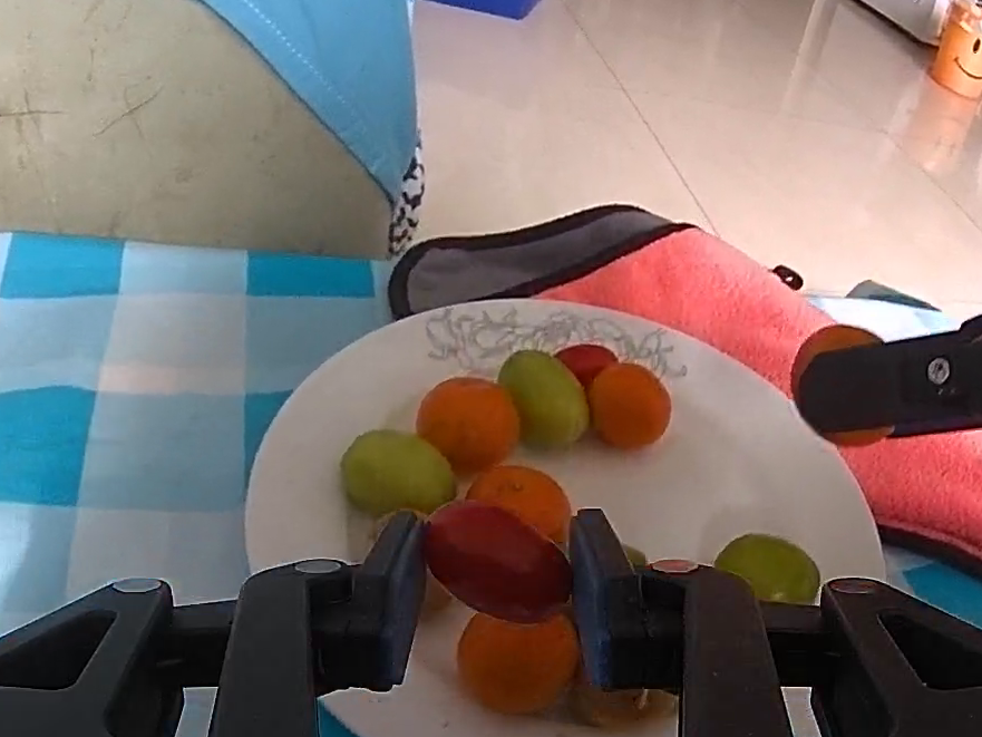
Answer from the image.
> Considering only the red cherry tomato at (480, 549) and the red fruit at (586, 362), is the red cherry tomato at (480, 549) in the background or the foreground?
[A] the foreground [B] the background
A
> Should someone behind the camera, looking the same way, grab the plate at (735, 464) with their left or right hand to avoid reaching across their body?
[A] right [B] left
A
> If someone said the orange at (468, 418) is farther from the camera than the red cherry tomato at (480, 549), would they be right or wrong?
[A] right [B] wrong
A
